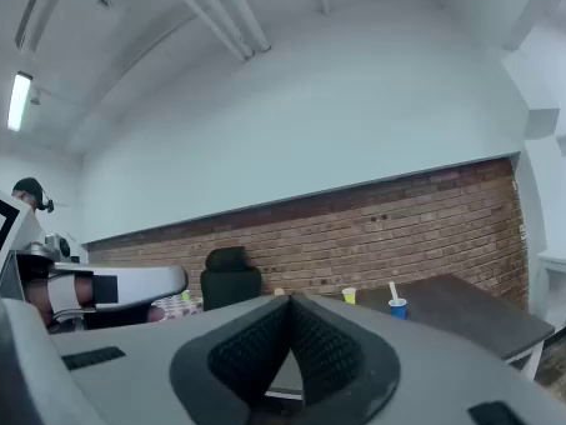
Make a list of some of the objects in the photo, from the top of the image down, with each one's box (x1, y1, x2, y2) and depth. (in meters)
black office chair: [200, 246, 262, 311], 1.190 m
blue cup: [389, 298, 406, 319], 0.646 m

